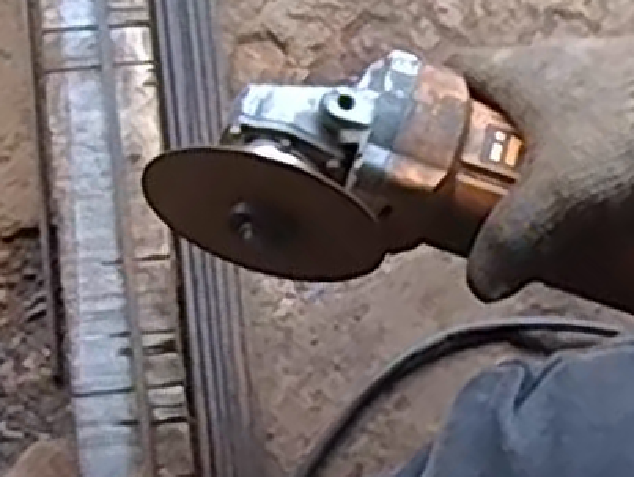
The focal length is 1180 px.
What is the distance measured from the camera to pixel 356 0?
26.49 inches

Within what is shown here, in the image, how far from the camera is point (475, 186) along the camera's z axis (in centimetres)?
47.8

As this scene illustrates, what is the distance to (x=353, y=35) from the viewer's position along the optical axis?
66.9cm

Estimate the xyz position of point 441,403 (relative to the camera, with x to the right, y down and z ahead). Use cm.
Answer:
(6.4, 8.5, 63.1)

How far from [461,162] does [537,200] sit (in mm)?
36

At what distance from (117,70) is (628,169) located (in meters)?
0.278

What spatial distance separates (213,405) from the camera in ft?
1.946

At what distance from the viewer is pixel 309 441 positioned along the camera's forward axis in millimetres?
627

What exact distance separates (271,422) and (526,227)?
0.220m

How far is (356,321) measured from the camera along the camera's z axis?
2.097 feet

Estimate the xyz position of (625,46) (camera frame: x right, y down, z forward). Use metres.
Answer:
(0.121, -0.076, 0.472)

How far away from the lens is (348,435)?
0.630 m

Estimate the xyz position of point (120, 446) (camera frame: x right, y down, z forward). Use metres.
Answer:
(-0.095, 0.100, 0.570)

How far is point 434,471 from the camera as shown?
0.246 meters

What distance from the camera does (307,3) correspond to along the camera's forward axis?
0.670m

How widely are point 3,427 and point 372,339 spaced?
0.658 feet
